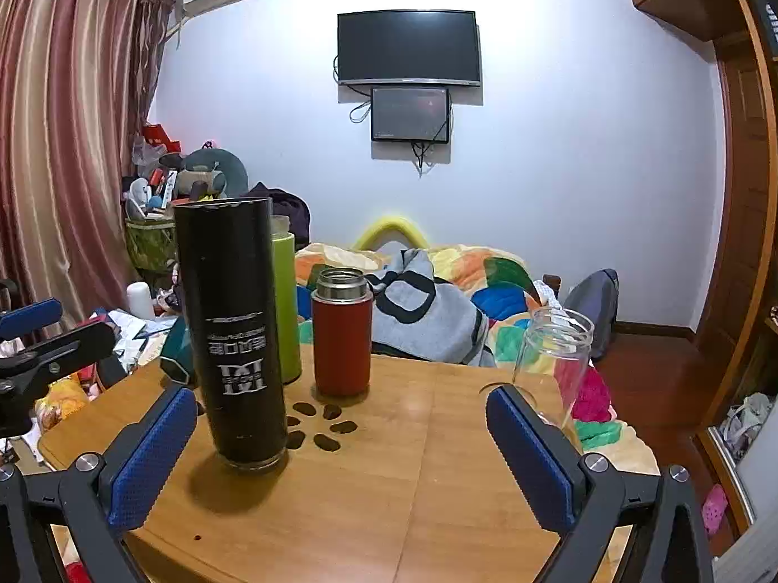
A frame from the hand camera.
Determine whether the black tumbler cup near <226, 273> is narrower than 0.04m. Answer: No.
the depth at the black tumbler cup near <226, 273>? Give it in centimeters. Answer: 19.1cm.
